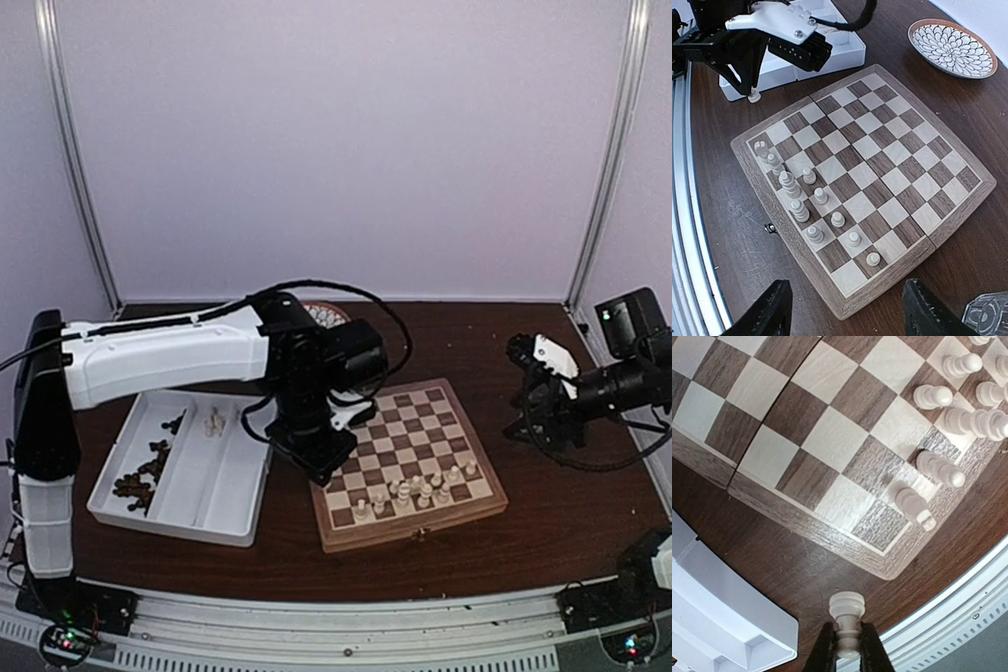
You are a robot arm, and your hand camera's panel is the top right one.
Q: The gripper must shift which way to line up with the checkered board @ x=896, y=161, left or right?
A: Right.
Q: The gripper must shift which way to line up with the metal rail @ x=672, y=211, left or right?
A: Left.
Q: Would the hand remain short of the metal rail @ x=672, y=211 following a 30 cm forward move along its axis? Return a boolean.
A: False
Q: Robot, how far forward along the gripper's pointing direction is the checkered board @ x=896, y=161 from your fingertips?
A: Approx. 226 mm.
